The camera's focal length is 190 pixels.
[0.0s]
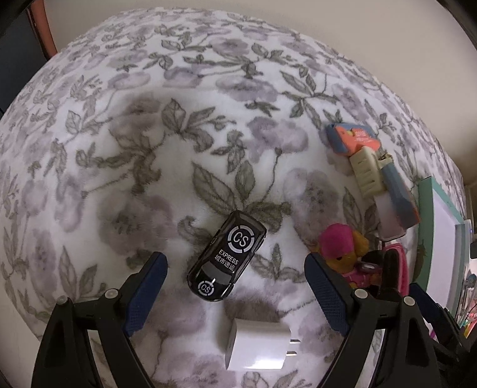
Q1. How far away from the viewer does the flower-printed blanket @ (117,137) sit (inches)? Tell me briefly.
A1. The flower-printed blanket @ (117,137) sits about 6.5 in away.

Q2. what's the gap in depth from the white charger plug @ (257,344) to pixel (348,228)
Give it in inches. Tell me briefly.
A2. Close to 1.2 in.

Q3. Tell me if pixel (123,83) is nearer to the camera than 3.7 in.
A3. no

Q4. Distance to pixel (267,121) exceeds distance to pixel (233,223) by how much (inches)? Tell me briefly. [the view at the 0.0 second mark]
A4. I'd say 2.5 in.

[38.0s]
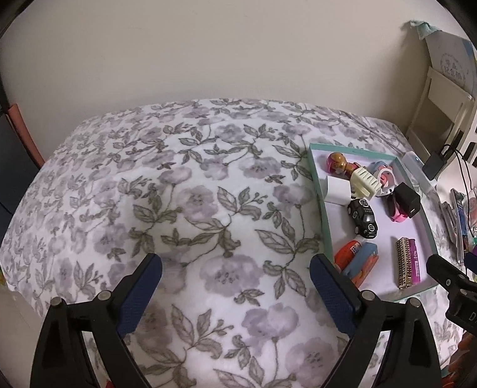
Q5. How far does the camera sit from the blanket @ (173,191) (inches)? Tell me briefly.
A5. I'd say 12.5 in.

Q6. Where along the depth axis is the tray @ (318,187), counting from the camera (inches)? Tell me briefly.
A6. That's 11.0 in.

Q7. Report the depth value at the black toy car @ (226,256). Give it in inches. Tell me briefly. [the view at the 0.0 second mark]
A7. The camera is 4.7 in from the black toy car @ (226,256).

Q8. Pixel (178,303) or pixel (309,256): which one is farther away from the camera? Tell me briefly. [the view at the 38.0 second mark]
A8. pixel (309,256)

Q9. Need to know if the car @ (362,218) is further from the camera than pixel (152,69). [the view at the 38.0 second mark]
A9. no

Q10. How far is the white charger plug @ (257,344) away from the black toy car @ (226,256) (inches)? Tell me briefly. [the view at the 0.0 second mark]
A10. Best guess: 2.7 in.

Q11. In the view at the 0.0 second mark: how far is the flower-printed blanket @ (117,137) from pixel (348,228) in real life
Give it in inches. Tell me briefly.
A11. Roughly 9.1 in in a straight line.

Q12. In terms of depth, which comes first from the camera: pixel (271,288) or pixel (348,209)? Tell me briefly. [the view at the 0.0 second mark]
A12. Pixel (271,288) is closer.

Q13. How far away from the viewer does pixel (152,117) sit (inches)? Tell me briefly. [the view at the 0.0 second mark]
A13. Depth: 7.0 in.

